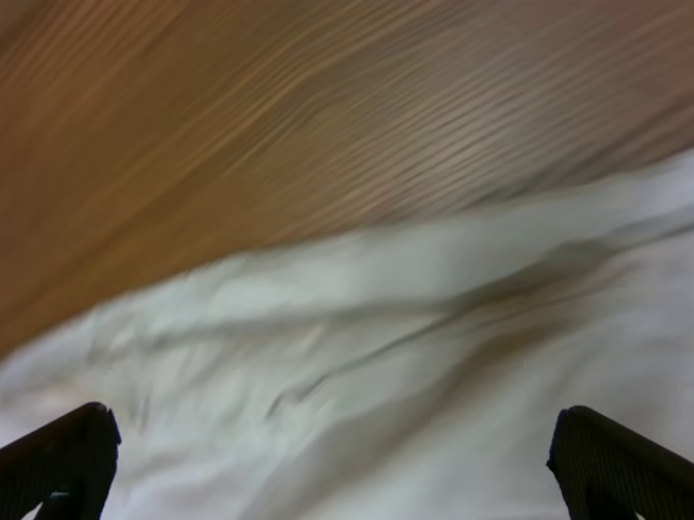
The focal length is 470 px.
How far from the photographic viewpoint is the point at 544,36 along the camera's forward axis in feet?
0.72

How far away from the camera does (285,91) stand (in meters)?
0.26

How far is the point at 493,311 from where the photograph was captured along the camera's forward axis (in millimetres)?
235

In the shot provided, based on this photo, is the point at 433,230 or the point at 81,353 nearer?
the point at 433,230

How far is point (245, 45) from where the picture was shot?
0.874 feet

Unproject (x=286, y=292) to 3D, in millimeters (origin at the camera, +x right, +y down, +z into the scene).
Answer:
(-34, 19, 268)

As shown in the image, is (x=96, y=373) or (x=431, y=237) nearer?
(x=431, y=237)

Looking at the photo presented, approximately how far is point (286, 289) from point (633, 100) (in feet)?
0.64

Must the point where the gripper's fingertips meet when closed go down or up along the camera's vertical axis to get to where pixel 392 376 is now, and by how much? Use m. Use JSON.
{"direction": "down", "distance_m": 0.028}

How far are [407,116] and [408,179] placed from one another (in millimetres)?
33

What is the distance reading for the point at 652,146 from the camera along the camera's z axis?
21.0 centimetres

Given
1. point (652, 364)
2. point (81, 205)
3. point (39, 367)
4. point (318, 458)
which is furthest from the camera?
point (39, 367)

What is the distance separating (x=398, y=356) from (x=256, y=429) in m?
0.10

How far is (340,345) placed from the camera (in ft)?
0.86

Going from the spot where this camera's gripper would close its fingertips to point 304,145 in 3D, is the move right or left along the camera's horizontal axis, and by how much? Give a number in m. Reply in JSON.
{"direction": "left", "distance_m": 0.021}

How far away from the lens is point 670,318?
21.3 cm

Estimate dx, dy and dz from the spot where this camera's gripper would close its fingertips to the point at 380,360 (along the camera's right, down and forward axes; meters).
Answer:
(0.021, 0.020, 0.159)

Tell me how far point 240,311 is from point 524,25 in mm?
212

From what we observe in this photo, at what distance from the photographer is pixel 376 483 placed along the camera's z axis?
260 mm

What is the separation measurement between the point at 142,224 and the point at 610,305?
268 mm

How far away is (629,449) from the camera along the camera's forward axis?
74mm

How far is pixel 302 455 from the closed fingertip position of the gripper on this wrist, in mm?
196

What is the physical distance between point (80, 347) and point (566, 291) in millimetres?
307

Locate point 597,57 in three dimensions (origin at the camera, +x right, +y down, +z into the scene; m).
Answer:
(0.114, -0.092, 0.214)

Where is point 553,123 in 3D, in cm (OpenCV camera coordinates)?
(9.7, -6.4, 22.2)

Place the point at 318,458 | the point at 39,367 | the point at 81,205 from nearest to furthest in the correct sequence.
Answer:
the point at 318,458, the point at 81,205, the point at 39,367
